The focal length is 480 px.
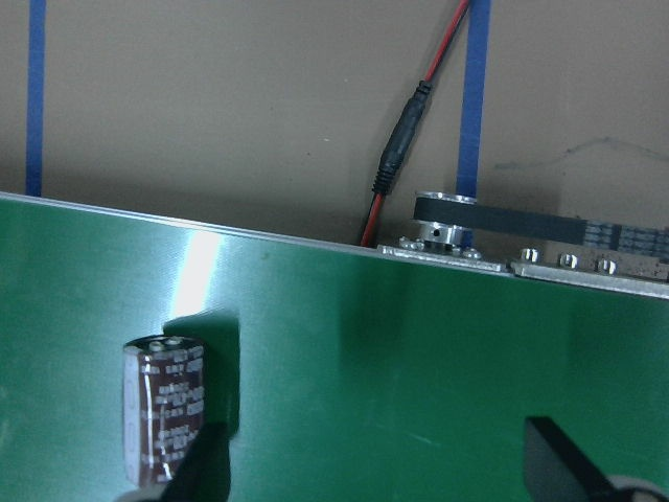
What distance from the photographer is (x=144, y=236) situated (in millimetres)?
198

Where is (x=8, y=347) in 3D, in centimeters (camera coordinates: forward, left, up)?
(21.0, 14.5, -4.4)

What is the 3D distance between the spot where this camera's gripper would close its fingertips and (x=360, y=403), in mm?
32

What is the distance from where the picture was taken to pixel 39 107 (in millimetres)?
273

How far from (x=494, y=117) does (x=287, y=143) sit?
10.7cm

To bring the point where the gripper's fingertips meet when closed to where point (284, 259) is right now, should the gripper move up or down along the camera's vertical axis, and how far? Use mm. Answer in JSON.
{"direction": "up", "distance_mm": 55}

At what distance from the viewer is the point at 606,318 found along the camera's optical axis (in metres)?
0.177

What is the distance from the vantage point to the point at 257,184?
0.260 m

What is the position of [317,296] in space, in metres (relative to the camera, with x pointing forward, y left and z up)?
(0.191, 0.009, -0.019)

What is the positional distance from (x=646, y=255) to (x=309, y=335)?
0.423 feet

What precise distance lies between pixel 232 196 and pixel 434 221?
0.377ft

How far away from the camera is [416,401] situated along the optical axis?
189mm

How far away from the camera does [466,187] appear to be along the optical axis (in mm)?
246

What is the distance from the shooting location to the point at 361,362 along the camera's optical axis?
190mm

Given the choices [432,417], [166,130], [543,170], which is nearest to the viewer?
[432,417]

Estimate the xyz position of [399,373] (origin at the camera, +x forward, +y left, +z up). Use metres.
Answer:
(0.189, -0.023, -0.049)

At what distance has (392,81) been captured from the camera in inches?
9.75

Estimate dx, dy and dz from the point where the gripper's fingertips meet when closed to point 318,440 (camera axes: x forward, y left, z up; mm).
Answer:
(35, 20, -18)

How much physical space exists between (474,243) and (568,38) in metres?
0.110

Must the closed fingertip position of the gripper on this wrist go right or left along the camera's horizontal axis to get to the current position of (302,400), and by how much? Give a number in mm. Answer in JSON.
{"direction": "left", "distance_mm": 26}

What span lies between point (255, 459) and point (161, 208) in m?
0.144

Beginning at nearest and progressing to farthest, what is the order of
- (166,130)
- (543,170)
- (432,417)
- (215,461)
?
(215,461) → (432,417) → (543,170) → (166,130)

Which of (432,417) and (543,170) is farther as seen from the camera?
(543,170)

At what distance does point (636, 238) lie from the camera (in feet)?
0.580

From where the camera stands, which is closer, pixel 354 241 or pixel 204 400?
pixel 204 400

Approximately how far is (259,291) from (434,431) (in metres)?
0.088
